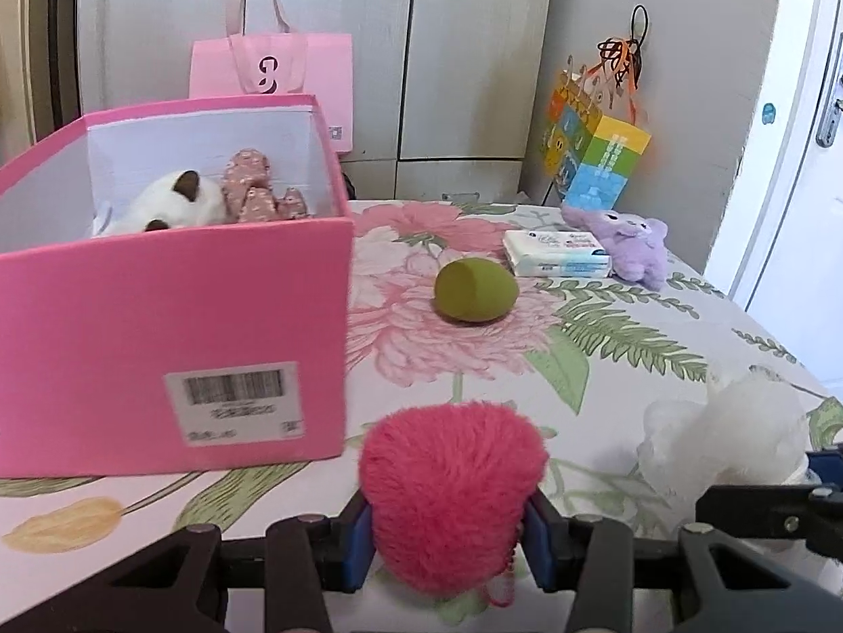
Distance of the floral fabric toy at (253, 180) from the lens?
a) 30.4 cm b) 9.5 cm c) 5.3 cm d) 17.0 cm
a)

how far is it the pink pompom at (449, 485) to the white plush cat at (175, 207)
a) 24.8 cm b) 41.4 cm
a)

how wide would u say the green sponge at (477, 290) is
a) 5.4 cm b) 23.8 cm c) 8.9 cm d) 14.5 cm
a)

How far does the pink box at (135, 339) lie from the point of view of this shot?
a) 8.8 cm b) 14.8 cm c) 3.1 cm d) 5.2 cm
b)

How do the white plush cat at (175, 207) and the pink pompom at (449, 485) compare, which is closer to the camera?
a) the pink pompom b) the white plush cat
a)

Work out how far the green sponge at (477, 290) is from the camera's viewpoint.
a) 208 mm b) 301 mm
b)

